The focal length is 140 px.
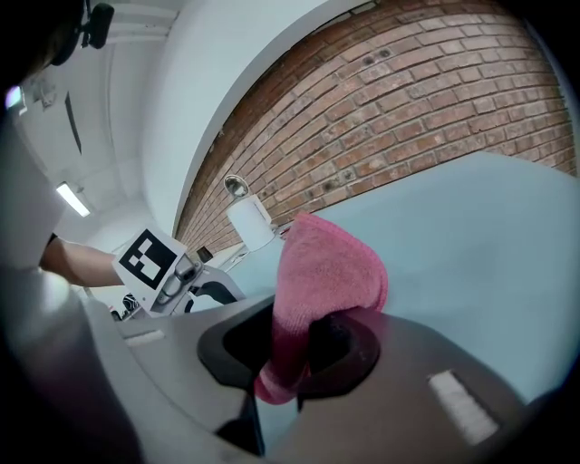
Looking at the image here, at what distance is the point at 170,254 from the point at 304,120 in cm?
59.8

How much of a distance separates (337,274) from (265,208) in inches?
28.74

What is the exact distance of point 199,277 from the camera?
0.563 ft

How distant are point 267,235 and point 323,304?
529 millimetres

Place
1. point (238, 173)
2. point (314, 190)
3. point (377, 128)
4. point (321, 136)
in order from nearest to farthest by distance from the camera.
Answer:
point (377, 128)
point (321, 136)
point (314, 190)
point (238, 173)

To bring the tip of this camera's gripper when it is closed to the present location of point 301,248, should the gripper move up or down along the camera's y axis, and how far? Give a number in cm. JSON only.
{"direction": "up", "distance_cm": 3.7}

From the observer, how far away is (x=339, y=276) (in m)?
0.09

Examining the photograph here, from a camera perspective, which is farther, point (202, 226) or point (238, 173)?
point (202, 226)

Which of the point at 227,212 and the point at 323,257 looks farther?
the point at 227,212

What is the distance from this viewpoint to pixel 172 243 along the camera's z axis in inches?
5.45

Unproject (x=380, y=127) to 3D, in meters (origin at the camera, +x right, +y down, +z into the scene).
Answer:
(0.297, -0.342, 0.356)

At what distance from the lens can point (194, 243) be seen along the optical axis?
6.149ft

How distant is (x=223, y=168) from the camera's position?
802mm

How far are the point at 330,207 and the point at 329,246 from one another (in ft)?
1.65

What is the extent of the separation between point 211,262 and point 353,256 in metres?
1.24

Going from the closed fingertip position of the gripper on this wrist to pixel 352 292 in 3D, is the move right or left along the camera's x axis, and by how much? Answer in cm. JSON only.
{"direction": "right", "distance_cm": 4.7}

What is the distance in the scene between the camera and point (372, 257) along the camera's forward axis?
0.308 ft

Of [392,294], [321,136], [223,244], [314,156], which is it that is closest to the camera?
[392,294]

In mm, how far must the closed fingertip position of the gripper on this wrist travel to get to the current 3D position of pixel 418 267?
155

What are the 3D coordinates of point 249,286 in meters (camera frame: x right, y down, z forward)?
(-0.107, 0.146, 0.316)

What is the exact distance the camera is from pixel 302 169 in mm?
571

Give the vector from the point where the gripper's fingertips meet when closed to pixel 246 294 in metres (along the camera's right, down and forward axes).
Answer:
(-0.097, 0.100, 0.179)

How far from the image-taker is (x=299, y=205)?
66.3 centimetres

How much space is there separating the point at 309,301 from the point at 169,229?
2.83 metres

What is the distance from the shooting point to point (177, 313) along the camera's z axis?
12.9 cm

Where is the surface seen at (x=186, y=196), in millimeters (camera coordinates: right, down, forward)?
(-1061, -316, 1149)

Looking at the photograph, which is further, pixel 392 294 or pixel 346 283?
pixel 392 294
